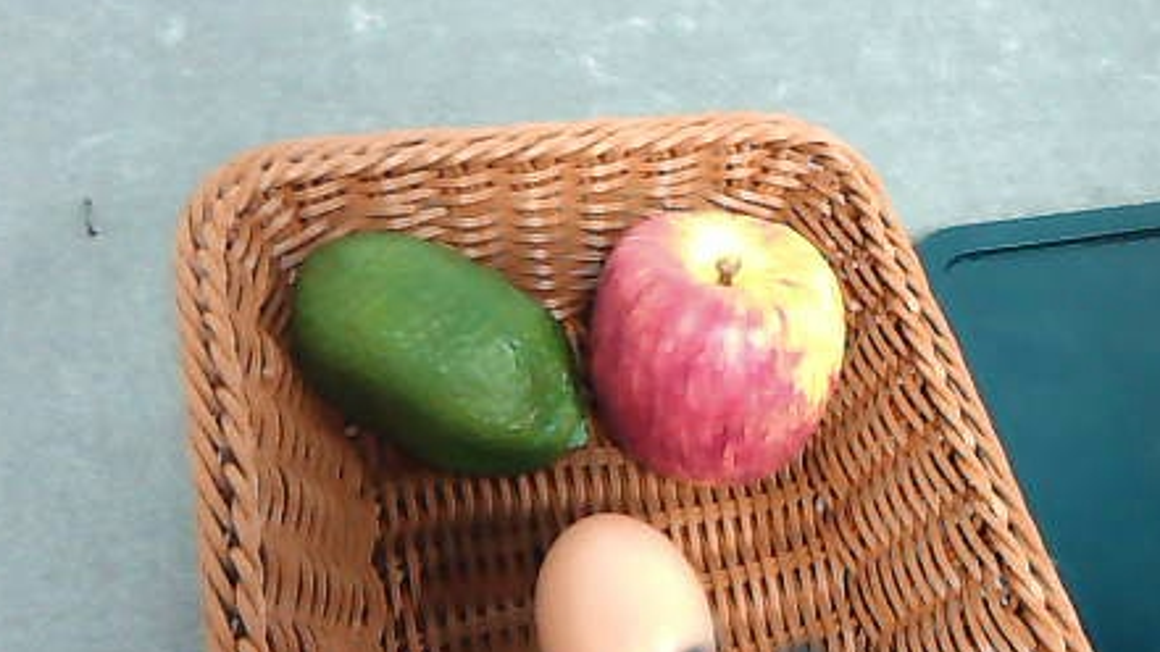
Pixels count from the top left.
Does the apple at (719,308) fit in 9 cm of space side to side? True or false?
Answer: true
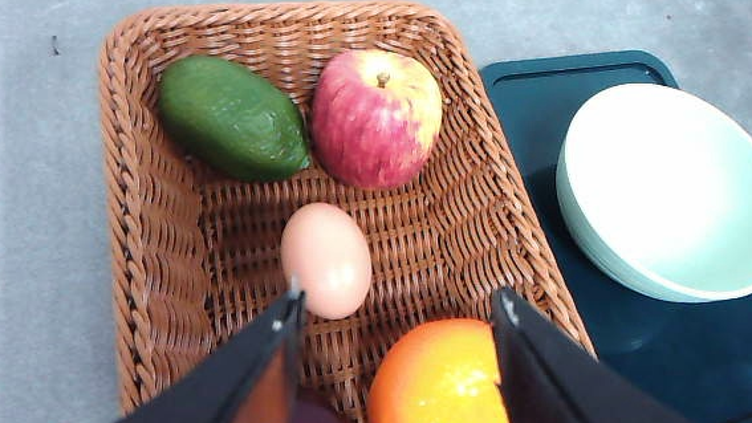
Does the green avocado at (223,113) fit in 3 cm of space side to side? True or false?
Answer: false
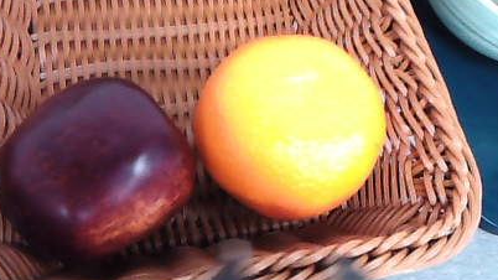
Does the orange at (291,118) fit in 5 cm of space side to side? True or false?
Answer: false
